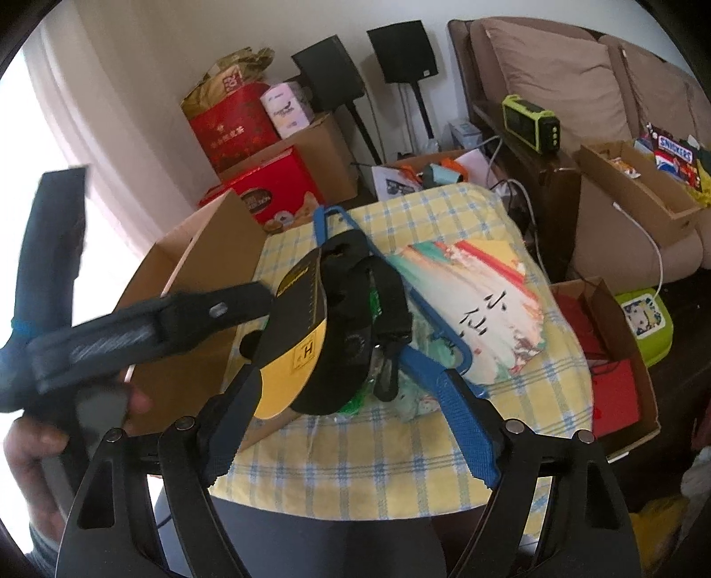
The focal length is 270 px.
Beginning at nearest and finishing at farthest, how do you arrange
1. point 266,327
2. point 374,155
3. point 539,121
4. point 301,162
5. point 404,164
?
point 266,327 < point 539,121 < point 301,162 < point 404,164 < point 374,155

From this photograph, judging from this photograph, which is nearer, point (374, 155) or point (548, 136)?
point (548, 136)

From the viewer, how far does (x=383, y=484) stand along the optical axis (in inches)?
6.43

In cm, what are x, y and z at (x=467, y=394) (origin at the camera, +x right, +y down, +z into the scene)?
(4.4, 3.7, 9.0)

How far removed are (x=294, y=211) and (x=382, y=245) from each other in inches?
19.13

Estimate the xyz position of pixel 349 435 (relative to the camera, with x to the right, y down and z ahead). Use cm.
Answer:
(0.0, 11.4, 20.1)

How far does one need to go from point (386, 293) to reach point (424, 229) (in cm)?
13.8

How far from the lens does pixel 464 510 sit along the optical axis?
5.13 inches

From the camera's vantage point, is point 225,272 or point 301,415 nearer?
point 301,415

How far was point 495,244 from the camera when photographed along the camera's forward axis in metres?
0.259

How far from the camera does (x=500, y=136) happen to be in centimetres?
52.1

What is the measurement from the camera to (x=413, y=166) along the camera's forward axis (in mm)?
730

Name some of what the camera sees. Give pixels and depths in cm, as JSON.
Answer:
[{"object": "pack", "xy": [307, 329], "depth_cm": 19.4}]

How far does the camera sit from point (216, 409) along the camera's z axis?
7.6cm

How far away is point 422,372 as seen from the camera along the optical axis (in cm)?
19.0

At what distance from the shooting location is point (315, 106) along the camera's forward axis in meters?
0.766

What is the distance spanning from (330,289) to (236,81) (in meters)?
0.712

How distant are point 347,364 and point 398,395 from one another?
49mm
